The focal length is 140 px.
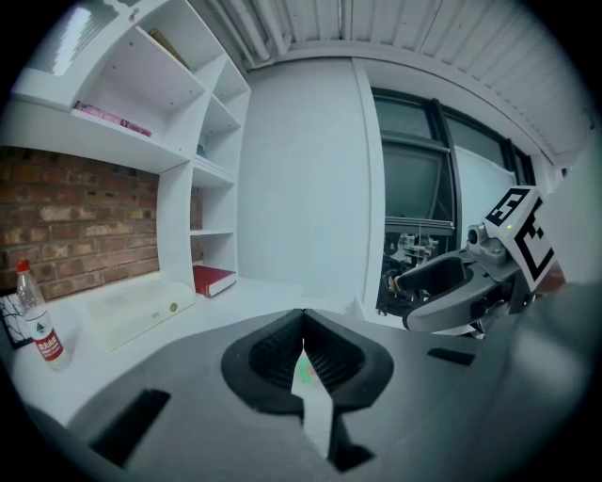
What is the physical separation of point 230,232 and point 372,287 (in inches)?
37.20

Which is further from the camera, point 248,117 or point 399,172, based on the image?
point 399,172

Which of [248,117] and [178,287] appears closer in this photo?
[178,287]

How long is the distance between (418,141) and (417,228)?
2.819 ft

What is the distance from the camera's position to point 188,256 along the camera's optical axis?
414 millimetres

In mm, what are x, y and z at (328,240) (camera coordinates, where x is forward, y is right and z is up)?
(907, 183, 0)

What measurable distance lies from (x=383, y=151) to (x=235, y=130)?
4.177ft

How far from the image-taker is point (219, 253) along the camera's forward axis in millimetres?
693

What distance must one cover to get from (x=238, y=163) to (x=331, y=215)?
624mm

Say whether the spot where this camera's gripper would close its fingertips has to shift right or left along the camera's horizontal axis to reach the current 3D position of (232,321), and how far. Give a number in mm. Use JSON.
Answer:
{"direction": "left", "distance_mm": 204}

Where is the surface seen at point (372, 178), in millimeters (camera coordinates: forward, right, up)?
(843, 476, 414)

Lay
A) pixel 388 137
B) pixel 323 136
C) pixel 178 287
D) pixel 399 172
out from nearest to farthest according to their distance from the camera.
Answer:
pixel 178 287
pixel 323 136
pixel 388 137
pixel 399 172

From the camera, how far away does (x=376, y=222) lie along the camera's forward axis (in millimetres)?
861

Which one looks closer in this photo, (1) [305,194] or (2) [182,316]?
(2) [182,316]

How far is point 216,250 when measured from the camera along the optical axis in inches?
27.35

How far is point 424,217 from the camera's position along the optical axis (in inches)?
44.98

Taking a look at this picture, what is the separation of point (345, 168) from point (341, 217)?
0.339 m

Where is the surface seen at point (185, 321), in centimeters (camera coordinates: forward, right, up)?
(31.3, -33.4, -23.6)

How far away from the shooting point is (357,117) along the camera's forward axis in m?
0.816

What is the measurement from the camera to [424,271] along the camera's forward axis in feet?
0.541

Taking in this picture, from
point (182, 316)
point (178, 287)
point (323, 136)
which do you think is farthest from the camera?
point (323, 136)

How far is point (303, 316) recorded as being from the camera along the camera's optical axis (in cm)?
10.1

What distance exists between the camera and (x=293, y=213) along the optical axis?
3.023 ft

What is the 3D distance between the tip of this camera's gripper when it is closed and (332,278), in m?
0.864

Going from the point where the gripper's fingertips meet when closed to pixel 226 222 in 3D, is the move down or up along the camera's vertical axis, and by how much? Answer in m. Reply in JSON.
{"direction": "up", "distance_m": 0.145}

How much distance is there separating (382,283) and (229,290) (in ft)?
3.462

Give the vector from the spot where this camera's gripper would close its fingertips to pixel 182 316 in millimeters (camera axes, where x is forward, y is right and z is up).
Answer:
(220, -368, -181)
